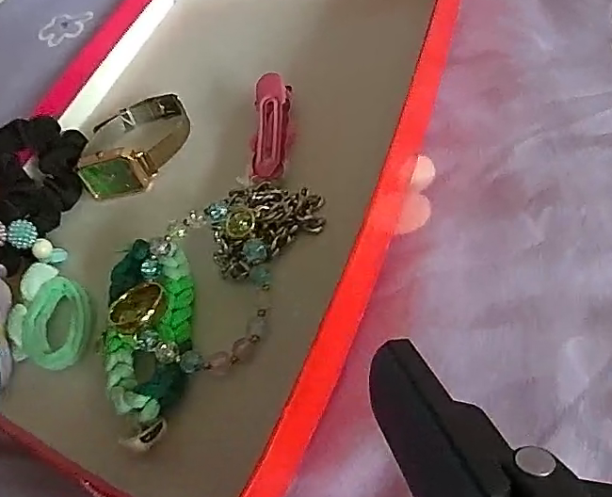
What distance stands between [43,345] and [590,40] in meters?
0.26

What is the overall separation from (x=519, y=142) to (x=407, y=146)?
4.8 cm

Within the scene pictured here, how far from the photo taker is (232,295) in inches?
8.21

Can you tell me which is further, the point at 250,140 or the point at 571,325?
the point at 250,140

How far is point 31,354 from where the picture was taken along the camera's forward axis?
20.8cm

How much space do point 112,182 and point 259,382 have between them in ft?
0.43

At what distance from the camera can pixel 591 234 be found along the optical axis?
177 mm

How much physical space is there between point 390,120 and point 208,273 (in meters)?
0.10

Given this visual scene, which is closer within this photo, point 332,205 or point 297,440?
point 297,440

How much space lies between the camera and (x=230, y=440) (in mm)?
173

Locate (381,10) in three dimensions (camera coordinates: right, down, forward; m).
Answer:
(0.042, -0.117, 0.274)

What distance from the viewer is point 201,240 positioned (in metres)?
0.23

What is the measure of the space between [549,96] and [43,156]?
0.24 m

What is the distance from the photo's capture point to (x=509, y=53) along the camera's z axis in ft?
0.77

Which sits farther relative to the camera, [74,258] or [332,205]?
[74,258]

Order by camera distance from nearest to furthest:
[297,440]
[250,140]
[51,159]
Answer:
[297,440] → [250,140] → [51,159]

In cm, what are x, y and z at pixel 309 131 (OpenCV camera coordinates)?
(0.2, -5.0, 24.6)

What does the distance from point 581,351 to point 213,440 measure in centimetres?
11.5

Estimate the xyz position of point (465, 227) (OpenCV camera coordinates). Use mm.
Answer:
(55, -6, 195)

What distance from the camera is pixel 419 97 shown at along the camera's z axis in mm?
205

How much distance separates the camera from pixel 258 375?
0.18m

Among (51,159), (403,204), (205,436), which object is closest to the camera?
(205,436)

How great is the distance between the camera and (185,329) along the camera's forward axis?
19.8cm
